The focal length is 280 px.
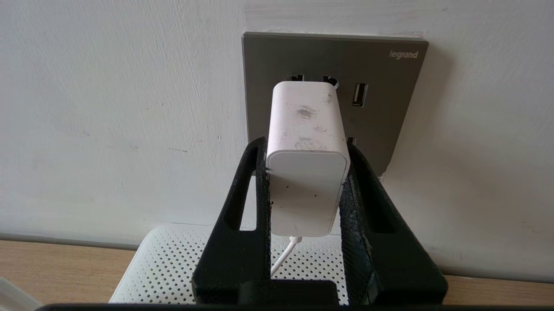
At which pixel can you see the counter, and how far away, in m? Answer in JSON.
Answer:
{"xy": [56, 272], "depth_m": 0.255}

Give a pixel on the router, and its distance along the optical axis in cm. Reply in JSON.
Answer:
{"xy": [169, 264], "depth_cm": 22.0}

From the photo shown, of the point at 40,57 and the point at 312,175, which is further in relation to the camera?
the point at 40,57

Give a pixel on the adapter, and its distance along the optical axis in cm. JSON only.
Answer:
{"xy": [308, 160], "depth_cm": 10.1}

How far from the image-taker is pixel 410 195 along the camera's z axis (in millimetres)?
199

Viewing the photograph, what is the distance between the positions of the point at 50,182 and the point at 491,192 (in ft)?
1.117

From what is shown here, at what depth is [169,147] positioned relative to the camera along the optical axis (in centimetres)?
19.6

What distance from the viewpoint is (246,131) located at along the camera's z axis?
168mm

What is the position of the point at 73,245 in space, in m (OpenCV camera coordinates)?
(-0.203, 0.085, 0.275)

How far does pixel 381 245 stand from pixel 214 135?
5.33 inches

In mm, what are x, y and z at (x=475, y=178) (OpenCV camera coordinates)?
(131, 13, 184)

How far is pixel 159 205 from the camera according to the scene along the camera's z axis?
0.237 metres

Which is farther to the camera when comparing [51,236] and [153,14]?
[51,236]

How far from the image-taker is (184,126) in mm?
183

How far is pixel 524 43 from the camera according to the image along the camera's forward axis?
5.21 inches

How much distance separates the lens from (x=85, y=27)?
0.495ft

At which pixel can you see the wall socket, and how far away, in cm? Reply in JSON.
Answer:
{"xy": [389, 112], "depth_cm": 15.2}

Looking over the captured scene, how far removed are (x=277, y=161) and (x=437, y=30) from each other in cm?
10.3

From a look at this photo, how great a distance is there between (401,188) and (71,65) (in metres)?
0.225

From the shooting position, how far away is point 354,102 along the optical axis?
0.151 meters

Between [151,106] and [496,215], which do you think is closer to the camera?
[151,106]
